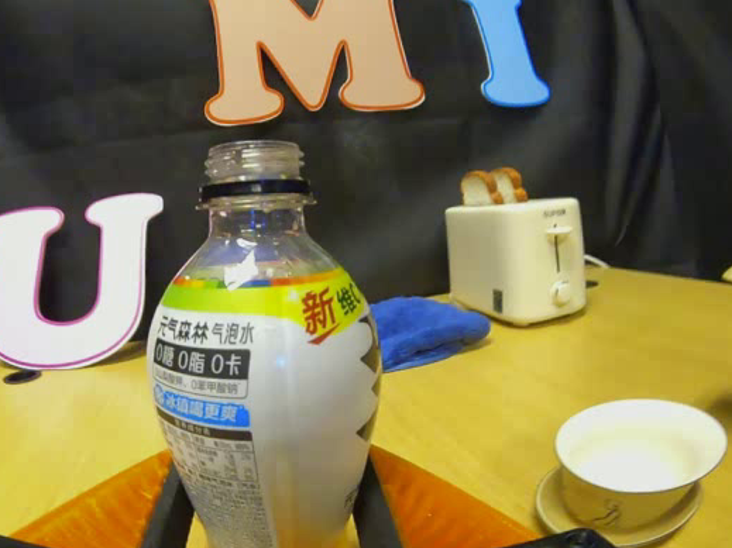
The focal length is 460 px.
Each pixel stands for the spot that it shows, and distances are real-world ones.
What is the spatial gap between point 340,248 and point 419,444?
1.584 ft

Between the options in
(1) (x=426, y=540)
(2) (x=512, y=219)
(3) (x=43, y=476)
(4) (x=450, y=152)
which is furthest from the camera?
(4) (x=450, y=152)

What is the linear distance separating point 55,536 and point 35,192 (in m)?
0.681

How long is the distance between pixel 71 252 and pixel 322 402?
26.28 inches

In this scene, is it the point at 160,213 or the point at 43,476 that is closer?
the point at 43,476

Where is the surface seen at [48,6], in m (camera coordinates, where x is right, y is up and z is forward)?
(-0.504, 0.519, 0.485)

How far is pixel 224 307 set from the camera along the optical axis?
0.085 meters

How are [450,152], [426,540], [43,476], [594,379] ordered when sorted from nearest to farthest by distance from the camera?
1. [426,540]
2. [43,476]
3. [594,379]
4. [450,152]

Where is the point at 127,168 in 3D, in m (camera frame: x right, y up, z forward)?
(-0.360, 0.185, 0.602)

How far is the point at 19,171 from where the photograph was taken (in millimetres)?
525

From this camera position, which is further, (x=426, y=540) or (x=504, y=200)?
(x=504, y=200)

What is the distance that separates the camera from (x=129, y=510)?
0.271ft

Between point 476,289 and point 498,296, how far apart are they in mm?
61

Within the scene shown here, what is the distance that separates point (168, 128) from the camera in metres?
0.618

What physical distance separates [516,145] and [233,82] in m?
0.511

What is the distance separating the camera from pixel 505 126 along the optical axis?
2.513 ft

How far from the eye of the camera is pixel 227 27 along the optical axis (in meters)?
0.601

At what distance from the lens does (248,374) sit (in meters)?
0.082

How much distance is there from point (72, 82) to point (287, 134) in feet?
1.215

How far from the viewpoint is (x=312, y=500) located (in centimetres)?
9.3

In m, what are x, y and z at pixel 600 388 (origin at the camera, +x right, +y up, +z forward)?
(0.219, -0.117, 0.363)

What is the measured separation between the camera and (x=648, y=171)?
0.793 metres

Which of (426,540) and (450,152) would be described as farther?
(450,152)
